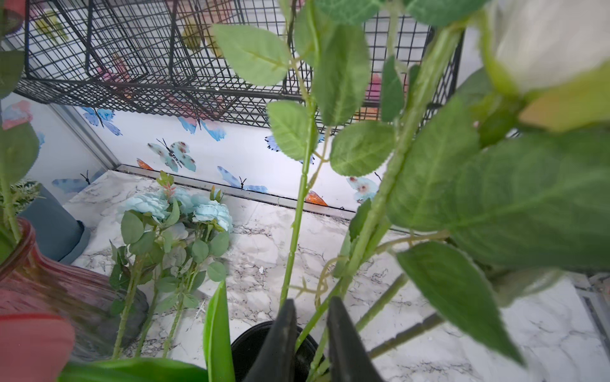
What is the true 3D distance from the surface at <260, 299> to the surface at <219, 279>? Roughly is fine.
86 mm
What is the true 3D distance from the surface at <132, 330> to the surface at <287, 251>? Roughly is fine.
266 mm
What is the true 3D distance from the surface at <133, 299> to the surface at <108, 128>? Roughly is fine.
488 mm
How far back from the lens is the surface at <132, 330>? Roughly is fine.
330 mm
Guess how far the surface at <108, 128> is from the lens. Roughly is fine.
580 mm
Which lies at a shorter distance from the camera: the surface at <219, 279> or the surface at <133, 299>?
The surface at <133, 299>
